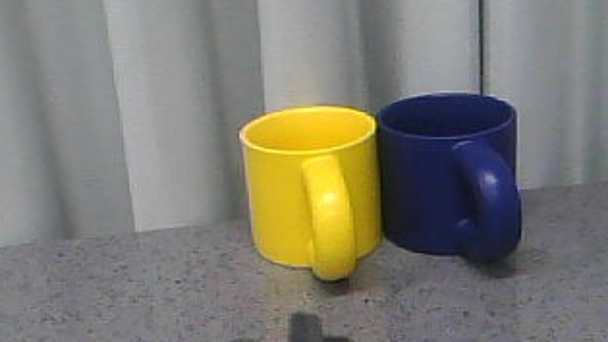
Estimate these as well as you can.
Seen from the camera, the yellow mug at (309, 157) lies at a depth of 57.2 cm.
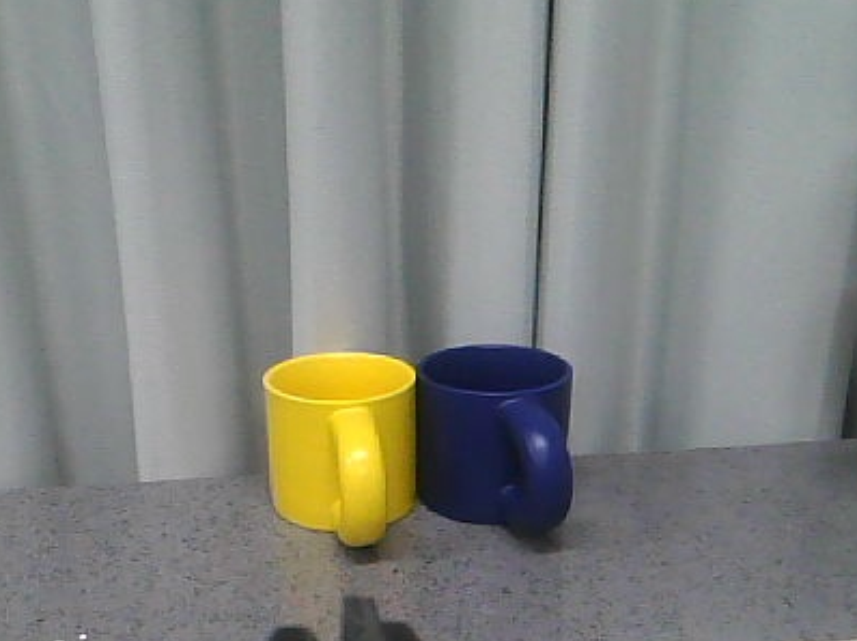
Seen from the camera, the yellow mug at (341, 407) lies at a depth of 56.9 cm.
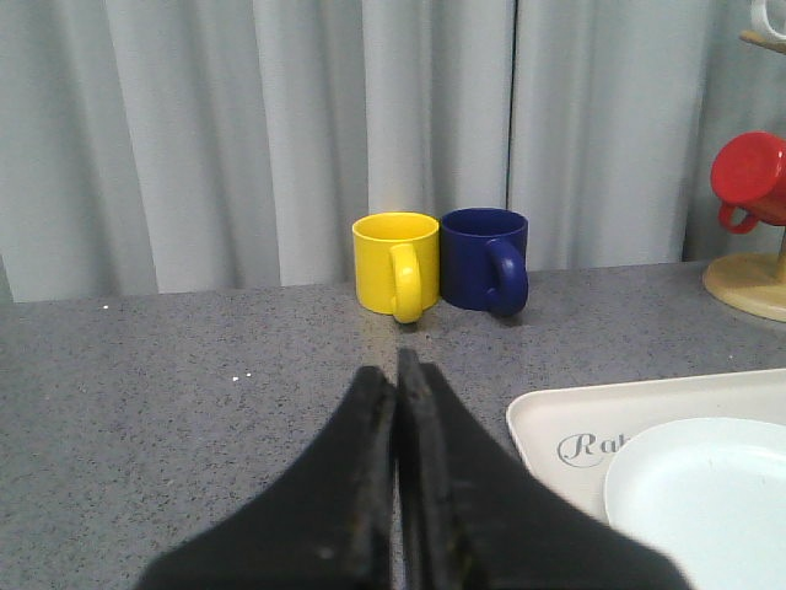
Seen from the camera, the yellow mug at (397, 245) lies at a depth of 56.9 cm.
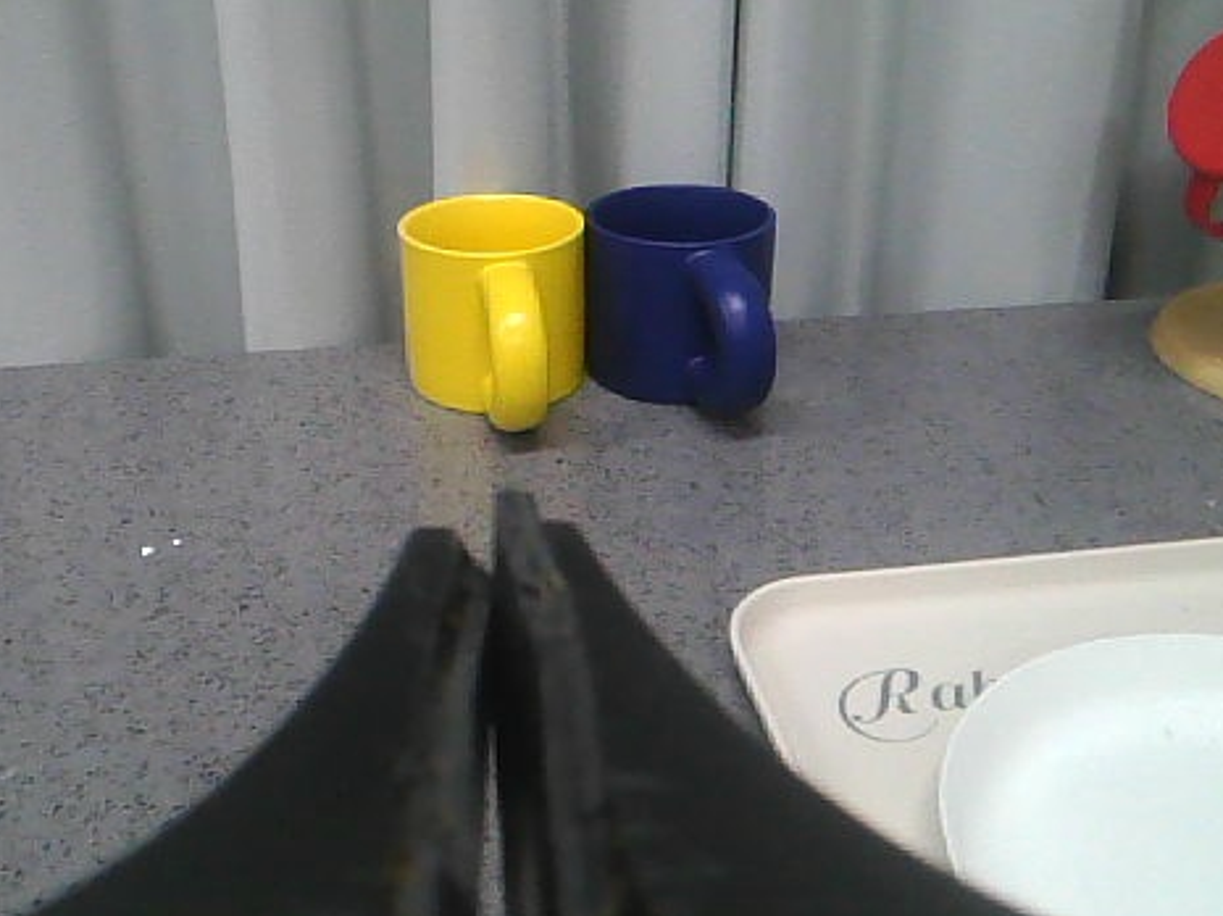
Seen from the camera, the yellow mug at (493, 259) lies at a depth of 56.9 cm.
